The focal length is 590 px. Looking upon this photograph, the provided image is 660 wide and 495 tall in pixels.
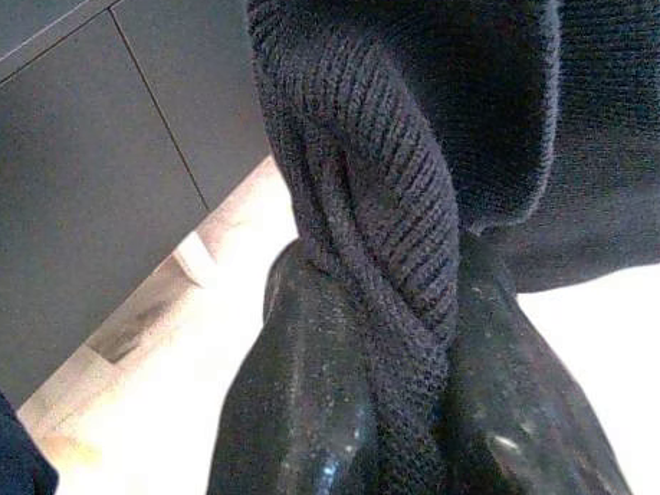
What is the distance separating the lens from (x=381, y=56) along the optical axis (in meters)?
0.07

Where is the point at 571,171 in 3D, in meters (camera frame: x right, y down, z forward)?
(0.045, -0.014, 0.105)

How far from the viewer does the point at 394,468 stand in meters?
0.06

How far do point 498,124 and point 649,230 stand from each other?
0.174 feet

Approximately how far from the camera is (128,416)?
0.87m

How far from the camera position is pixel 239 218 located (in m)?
1.04

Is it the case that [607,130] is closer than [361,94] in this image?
No

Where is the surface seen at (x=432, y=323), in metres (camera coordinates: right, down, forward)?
(0.011, 0.008, 0.063)

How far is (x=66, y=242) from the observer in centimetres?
61.3

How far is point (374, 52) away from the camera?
6.5cm

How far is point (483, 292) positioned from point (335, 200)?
0.068 ft

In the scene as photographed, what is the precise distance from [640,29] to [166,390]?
2.909 feet

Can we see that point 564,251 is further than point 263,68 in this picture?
Yes

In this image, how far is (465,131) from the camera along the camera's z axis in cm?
8.2

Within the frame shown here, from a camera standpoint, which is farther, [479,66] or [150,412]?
[150,412]

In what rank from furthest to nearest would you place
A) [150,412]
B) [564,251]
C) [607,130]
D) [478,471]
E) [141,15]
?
[150,412], [141,15], [564,251], [607,130], [478,471]

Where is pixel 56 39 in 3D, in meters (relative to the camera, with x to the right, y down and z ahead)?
(-0.244, -0.186, 0.511)

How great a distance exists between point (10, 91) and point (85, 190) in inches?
4.93

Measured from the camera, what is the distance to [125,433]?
85.2 cm

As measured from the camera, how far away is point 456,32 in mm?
70

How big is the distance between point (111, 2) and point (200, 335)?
53.6 centimetres

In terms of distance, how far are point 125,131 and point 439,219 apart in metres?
0.59

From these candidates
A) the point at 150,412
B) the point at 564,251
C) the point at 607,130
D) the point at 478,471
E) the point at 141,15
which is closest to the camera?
the point at 478,471
